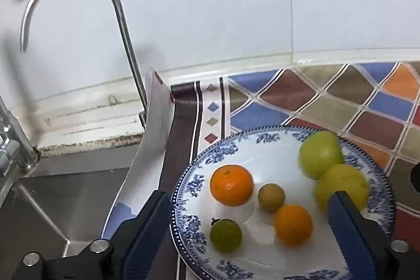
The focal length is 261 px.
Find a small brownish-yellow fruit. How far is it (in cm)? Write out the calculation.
Position in the image: (271, 197)
Edge pixels: (260, 207), (280, 187)
Span in pixels = √((280 - 260)² + (207 - 187)²) = 28 px
True span ≈ 2.7 cm
Distance = focal length × true span / span in pixels = 261 × 2.7 / 28 = 25.2 cm
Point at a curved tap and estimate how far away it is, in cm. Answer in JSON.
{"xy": [120, 15], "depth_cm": 25.0}
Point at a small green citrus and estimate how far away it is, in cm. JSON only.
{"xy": [226, 235], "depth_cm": 20.1}
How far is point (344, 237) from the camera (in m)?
0.094
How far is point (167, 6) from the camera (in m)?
0.339
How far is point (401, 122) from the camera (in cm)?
34.1
